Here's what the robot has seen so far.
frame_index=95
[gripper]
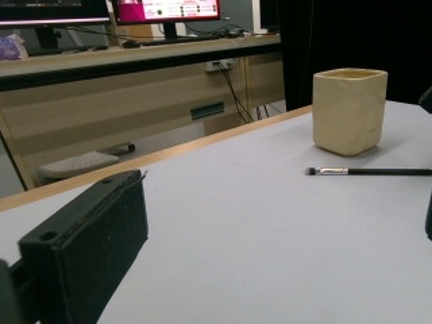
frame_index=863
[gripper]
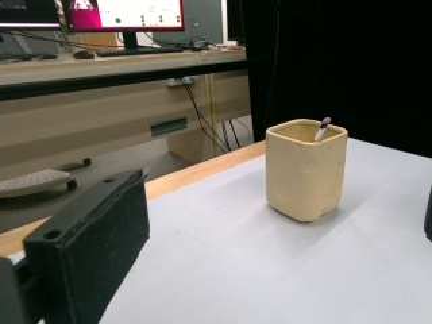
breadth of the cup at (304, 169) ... 3.7 inches
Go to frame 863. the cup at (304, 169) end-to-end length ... 5.4 inches
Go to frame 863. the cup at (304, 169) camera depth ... 13.0 inches
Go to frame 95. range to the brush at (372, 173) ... 14.4 inches
